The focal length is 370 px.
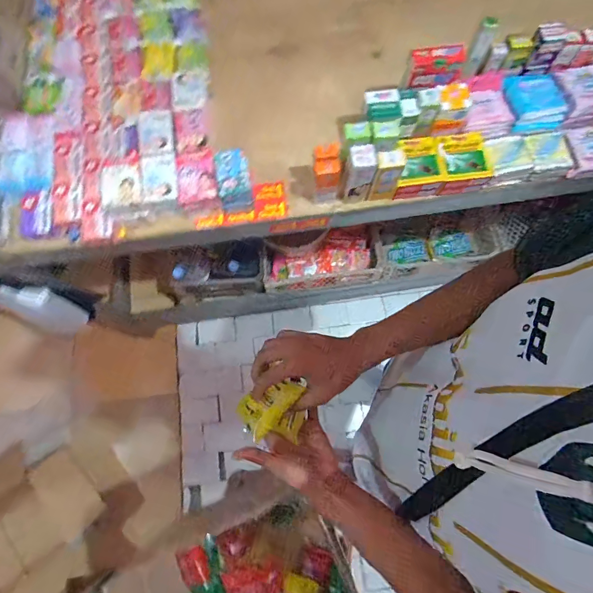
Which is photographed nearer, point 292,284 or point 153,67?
point 153,67

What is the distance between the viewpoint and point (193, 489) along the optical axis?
1.287 m

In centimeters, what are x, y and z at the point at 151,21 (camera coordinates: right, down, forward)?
(-32.1, -60.7, 82.7)

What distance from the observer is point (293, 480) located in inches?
18.17

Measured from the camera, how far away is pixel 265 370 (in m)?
0.480

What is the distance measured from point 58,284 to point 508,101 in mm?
1059

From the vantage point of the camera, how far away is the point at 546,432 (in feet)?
0.788

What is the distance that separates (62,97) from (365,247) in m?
0.951

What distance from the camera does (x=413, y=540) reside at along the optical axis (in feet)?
1.401

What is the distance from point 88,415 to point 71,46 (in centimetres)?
116.2

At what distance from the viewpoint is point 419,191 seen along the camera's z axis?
703 millimetres

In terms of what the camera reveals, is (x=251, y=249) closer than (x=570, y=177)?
No

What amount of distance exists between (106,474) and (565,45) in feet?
5.673

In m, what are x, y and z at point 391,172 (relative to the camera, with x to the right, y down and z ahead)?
(0.160, -0.209, 0.631)

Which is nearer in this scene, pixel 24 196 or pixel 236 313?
pixel 24 196

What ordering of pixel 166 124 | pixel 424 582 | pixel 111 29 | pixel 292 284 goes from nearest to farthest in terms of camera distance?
pixel 424 582, pixel 166 124, pixel 111 29, pixel 292 284

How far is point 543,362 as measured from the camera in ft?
0.863

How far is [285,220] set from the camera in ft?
2.382

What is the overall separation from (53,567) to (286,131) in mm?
1607

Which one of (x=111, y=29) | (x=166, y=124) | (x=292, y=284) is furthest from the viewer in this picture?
(x=292, y=284)

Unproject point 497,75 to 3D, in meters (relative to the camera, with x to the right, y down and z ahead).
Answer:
(0.399, -0.438, 0.741)

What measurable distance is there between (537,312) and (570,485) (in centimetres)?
12.8

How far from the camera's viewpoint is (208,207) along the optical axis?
0.662 m
